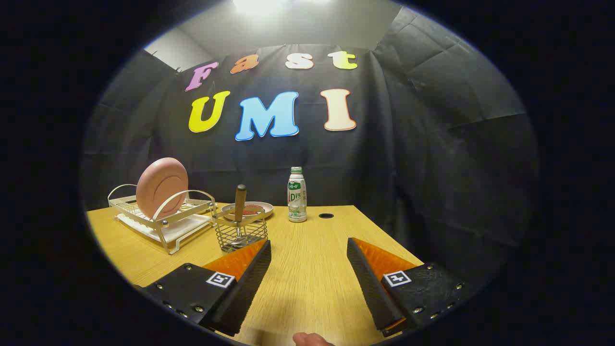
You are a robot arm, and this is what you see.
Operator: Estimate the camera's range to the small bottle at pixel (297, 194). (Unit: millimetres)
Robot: 482 mm
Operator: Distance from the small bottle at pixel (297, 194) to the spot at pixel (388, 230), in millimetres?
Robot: 597 mm
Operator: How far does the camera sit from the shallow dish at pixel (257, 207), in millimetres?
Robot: 595 mm
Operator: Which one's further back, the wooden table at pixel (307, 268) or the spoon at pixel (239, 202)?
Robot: the wooden table
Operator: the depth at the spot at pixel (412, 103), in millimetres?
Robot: 553 mm
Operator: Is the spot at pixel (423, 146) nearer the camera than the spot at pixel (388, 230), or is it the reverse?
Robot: the spot at pixel (423, 146)
